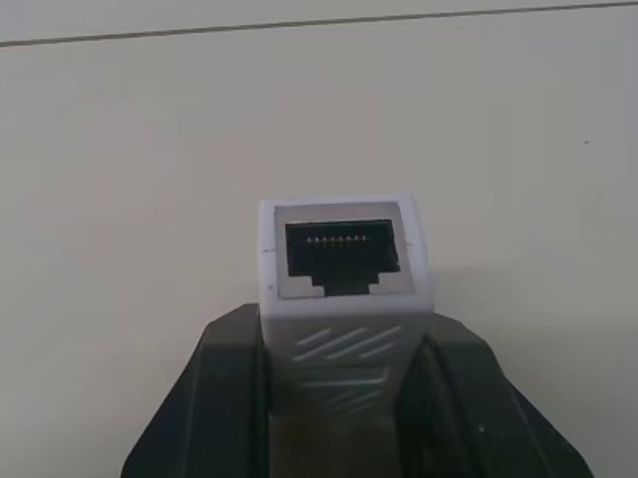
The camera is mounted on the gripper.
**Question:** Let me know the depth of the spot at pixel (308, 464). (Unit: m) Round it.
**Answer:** 0.09m.

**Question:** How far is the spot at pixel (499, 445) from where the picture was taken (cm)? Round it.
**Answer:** 6cm.

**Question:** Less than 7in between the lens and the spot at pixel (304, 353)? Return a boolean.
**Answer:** True

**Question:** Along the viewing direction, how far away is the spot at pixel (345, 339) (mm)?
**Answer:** 79mm.

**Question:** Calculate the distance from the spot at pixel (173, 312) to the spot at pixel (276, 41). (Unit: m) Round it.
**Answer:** 0.08m.

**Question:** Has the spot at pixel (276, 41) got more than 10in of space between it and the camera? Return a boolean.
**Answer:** False

